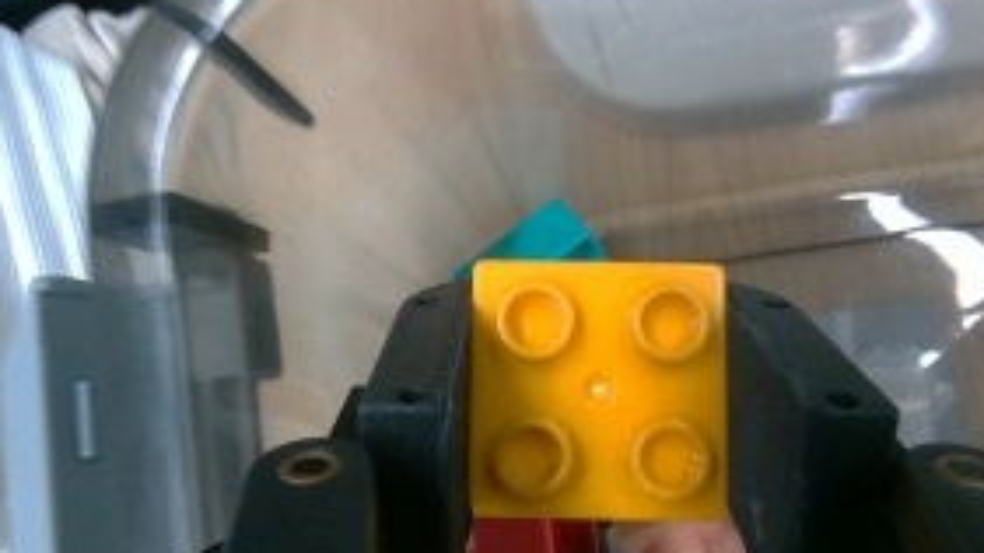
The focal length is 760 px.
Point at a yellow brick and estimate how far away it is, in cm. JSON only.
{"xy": [597, 334], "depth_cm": 10.2}
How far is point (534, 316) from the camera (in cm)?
10.2
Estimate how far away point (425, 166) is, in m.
0.212
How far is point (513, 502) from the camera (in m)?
0.100
